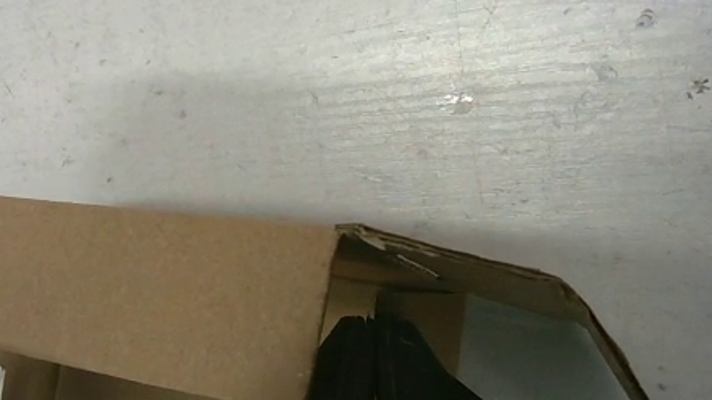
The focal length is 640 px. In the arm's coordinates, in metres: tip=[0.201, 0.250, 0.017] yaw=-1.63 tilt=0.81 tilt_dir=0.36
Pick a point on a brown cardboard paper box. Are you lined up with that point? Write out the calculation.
Brown cardboard paper box: at (121, 315)
Spot straight below the gripper: (375, 303)
Error right in the image ≈ -0.007 m
Error up in the image ≈ 0.016 m
Image right, in the arm's axes = (cos(yaw), sin(yaw)) = (cos(-1.63), sin(-1.63)) = (-0.059, -0.998)
Image up, in the arm's axes = (-sin(yaw), cos(yaw)) = (0.998, -0.059)
Move = error right × image right + error up × image up = -0.007 × (-0.059, -0.998) + 0.016 × (0.998, -0.059) = (0.016, 0.006) m
Target = tip + move = (0.201, 0.250) + (0.016, 0.006) = (0.217, 0.256) m
Length of the move = √(0.016² + 0.006²) = 0.017 m
Lined up (within 0.02 m)? 0.017 < 0.02, so yes
